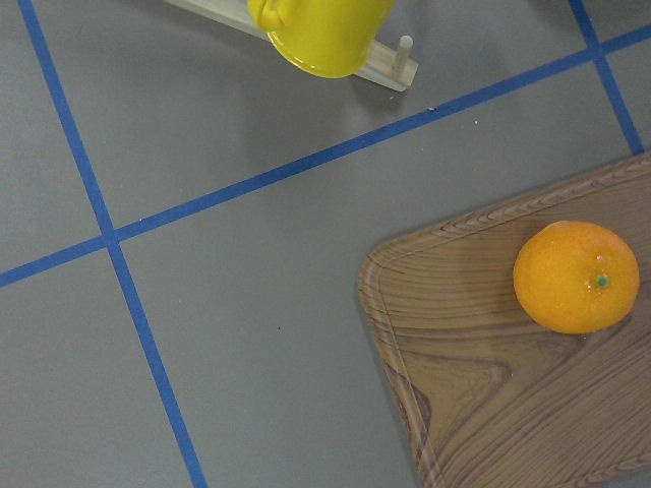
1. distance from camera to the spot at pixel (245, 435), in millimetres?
355 mm
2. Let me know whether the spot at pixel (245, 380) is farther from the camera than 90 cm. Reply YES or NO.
NO
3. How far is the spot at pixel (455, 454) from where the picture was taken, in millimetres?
342 mm
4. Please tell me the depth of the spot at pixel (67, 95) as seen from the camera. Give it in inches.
14.4 in
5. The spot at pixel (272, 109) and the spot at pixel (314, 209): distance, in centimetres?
8.5 cm
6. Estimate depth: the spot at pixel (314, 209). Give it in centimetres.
36.2 cm
